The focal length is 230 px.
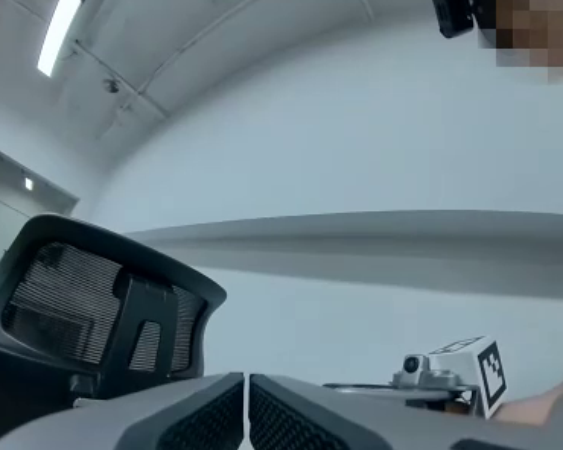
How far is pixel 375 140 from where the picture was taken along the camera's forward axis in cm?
87.5

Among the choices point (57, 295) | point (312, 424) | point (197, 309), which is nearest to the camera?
point (312, 424)

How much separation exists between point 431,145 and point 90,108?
426.8 centimetres

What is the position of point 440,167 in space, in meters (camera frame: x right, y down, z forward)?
(0.501, -0.193, 0.677)

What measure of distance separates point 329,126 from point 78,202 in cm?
393.4

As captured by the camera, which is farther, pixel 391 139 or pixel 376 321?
pixel 391 139

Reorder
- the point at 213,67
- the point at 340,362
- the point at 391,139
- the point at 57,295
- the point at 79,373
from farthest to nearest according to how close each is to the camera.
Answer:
the point at 213,67 → the point at 391,139 → the point at 340,362 → the point at 57,295 → the point at 79,373

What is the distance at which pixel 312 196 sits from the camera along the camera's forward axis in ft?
2.864

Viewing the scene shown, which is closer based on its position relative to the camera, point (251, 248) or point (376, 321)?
point (376, 321)

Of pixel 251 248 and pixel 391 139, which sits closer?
pixel 391 139

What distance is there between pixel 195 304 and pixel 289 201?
0.691 m

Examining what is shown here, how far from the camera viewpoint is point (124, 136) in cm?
323.0

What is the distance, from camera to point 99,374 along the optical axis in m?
0.119

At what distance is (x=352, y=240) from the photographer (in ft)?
2.777

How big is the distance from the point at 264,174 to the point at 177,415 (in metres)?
1.077

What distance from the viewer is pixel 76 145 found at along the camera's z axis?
2.976 m

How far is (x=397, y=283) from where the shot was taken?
685 millimetres

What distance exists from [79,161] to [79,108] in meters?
0.881

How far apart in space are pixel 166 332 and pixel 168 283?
0.179ft

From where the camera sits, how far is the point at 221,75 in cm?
234.4

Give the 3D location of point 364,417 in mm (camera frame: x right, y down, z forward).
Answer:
(31, 63, 60)

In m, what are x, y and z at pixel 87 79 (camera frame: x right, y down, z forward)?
(-2.562, -2.192, 2.363)

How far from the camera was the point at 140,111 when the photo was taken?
2.832m
